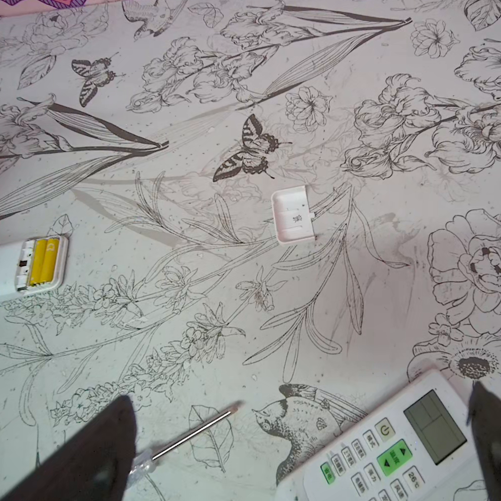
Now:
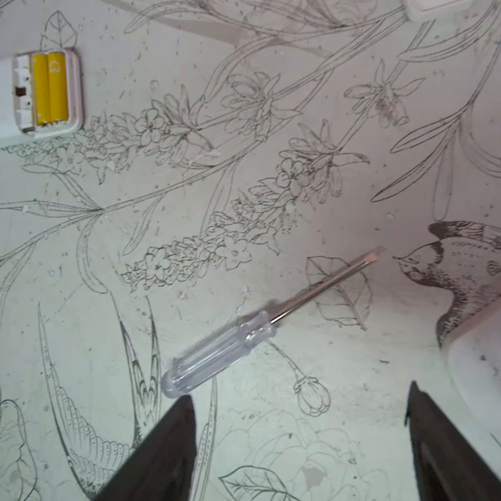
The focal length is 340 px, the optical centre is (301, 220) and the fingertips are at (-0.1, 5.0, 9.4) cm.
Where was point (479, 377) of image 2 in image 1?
out of view
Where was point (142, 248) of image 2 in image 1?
[72, 389]
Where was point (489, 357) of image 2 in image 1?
[300, 498]
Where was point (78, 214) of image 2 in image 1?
[33, 358]
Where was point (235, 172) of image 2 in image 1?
[154, 334]
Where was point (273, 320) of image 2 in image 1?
[154, 457]
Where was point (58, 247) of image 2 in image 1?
[10, 383]
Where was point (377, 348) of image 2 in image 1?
[231, 490]
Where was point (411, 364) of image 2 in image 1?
out of view
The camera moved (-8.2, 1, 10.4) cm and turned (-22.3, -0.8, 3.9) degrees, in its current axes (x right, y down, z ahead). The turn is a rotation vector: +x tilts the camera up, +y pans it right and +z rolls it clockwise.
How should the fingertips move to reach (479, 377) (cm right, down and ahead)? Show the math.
Match in image 1: out of view, so can't triangulate
Depth by eye ≈ 17.1 cm
Right of the camera ≈ 9.0 cm
Down from the camera ≈ 7.4 cm
Offset = (right, down, depth) - fingertips = (9.0, 7.4, 17.1) - (-0.1, 5.0, 9.4) = (9.1, 2.4, 7.7) cm
Between the fingers? no
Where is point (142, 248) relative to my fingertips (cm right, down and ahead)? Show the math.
Match in image 1: (72, 389)
Lens distortion: small, but non-square pixels can throw off triangulation
Depth by eye ≈ 22.0 cm
Right of the camera = (x - centre x) * depth / focal length = (142 - 301) * 22.0 / 340 = -10.3 cm
Down from the camera = (y - centre y) * depth / focal length = (248 - 220) * 22.0 / 340 = 1.8 cm
Offset = (right, down, depth) - fingertips = (-10.3, 1.8, 22.0) - (-0.1, 5.0, 9.4) = (-10.2, -3.2, 12.6) cm
Between the fingers? no
